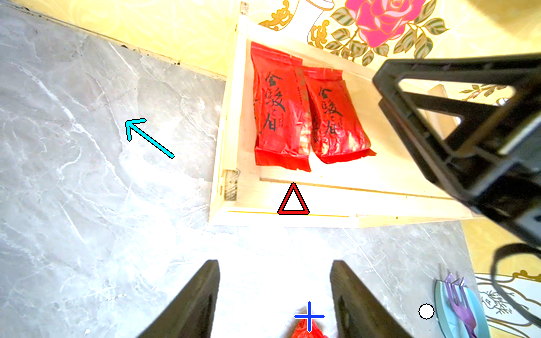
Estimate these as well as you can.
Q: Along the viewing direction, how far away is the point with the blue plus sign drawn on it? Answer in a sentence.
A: The scene depth at the point with the blue plus sign drawn on it is 31.9 cm.
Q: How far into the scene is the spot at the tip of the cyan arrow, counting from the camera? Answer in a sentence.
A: The spot at the tip of the cyan arrow lies at roughly 32.7 cm from the camera.
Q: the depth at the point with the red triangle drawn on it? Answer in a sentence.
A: The point with the red triangle drawn on it appears at a camera distance of 15.3 cm.
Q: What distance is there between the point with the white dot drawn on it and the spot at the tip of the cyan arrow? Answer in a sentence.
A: The Euclidean distance from the point with the white dot drawn on it to the spot at the tip of the cyan arrow measures 71.0 cm.
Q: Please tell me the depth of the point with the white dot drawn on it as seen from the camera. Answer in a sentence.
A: Along the camera's viewing axis, the point with the white dot drawn on it is 42.0 cm out.
